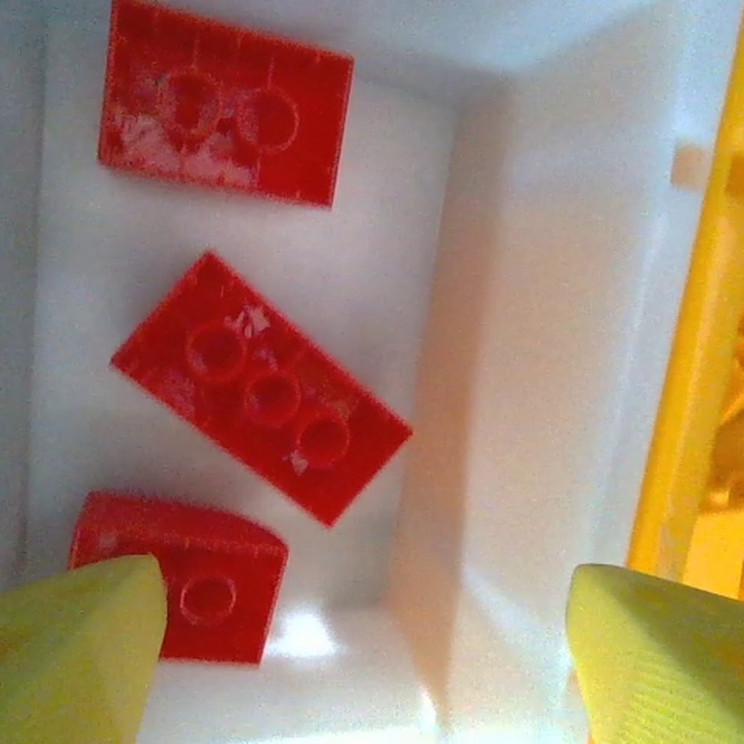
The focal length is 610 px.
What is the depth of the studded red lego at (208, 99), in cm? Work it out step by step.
True span ≈ 4.8 cm
Opposite edges: (106, 81), (343, 123)
Span in the image = √((343 − 106)² + (123 − 81)²) = 241 px
Depth = focal length × true span / span in the image = 610 × 4.8 / 241 = 12.1 cm
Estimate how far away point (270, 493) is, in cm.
16.3
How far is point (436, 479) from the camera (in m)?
0.154
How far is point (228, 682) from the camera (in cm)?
14.3
